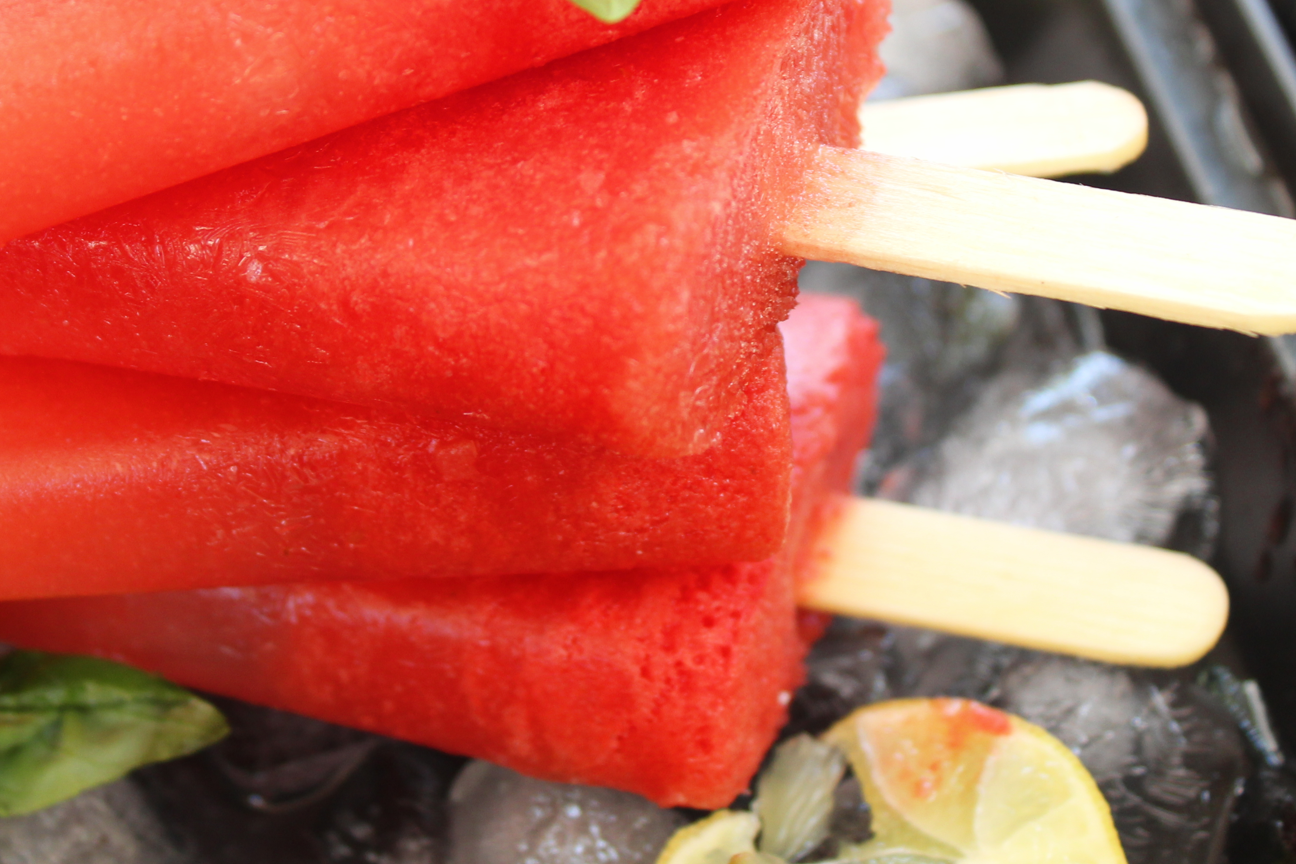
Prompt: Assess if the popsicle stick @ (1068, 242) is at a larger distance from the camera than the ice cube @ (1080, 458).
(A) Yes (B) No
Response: (B) No

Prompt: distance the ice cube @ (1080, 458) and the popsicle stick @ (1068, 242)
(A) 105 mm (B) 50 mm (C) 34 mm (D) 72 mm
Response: (D) 72 mm

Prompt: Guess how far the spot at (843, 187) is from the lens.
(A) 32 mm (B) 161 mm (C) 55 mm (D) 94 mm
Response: (B) 161 mm

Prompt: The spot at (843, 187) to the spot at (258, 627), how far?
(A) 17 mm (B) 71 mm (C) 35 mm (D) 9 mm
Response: (B) 71 mm

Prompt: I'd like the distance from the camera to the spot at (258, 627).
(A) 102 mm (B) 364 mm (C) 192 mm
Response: (C) 192 mm

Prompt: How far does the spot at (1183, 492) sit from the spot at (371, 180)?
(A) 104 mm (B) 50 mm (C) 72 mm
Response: (A) 104 mm

